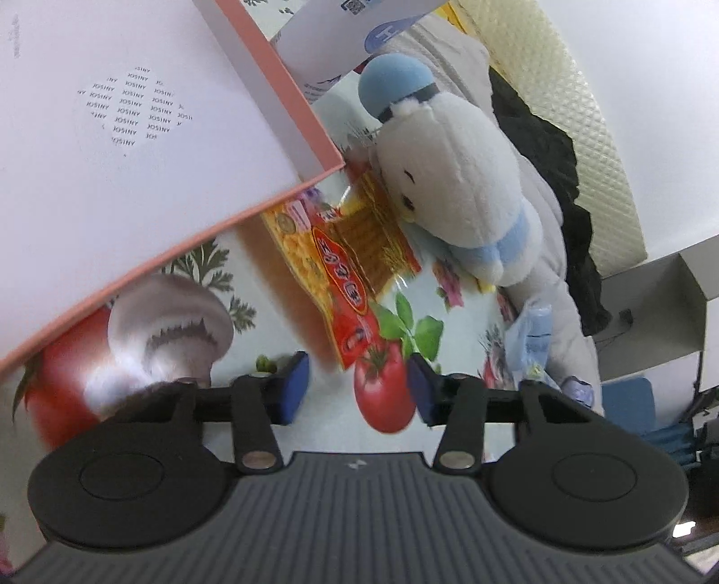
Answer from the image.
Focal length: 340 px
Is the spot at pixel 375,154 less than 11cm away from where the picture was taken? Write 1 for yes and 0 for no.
0

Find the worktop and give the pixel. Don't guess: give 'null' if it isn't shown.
450,279

